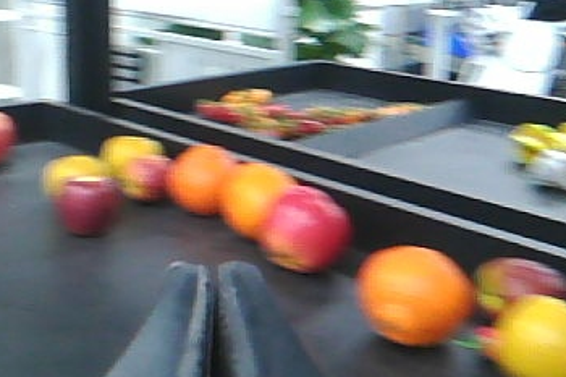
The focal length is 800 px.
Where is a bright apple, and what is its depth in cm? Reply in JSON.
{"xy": [306, 230], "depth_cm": 85.2}
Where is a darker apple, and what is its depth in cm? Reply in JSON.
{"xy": [88, 201], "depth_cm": 94.6}
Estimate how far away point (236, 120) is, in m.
1.555
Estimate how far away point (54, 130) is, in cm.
139.8
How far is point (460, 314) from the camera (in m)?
0.709
